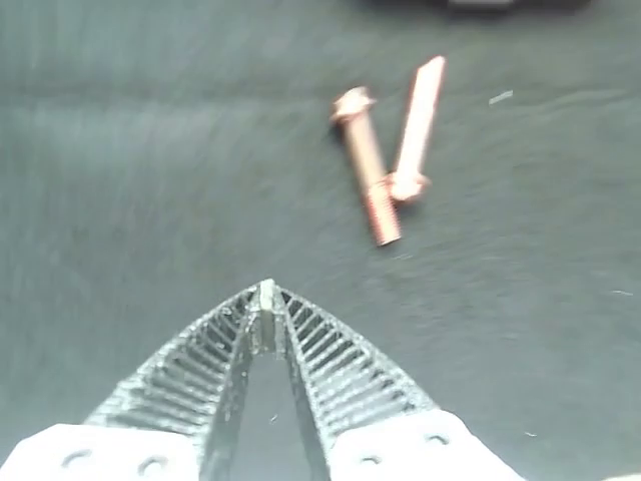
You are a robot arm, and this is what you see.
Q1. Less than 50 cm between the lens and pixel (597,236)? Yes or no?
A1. Yes

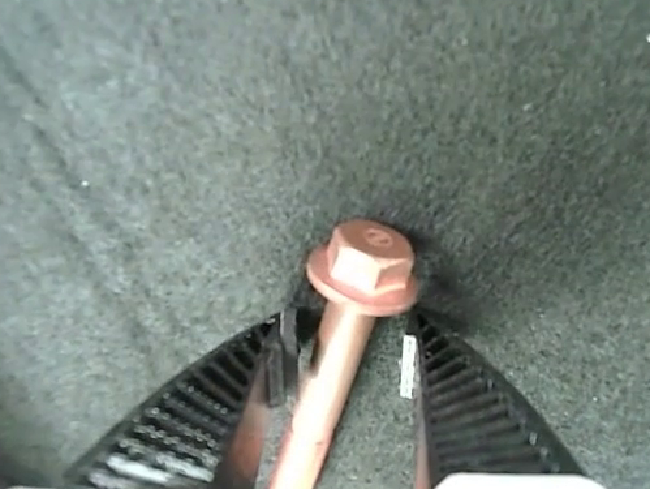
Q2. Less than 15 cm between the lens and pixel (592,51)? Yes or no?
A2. Yes

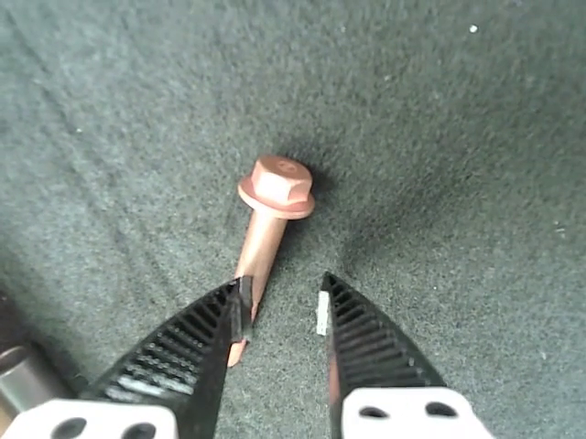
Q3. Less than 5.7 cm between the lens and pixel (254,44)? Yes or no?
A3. No

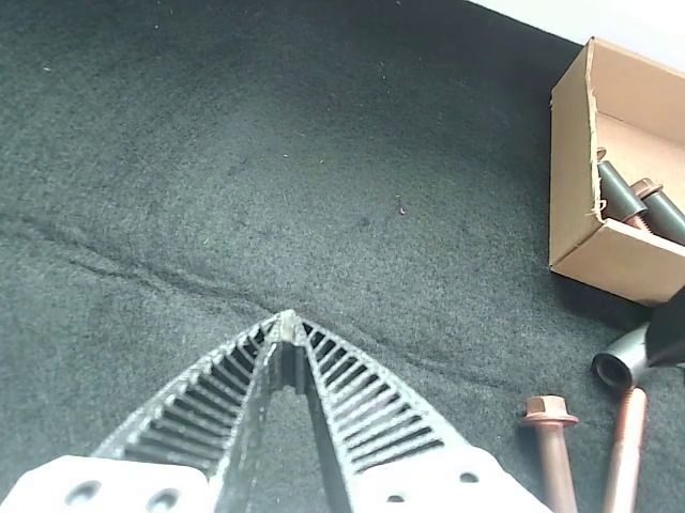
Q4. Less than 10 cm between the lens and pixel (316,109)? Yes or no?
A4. No

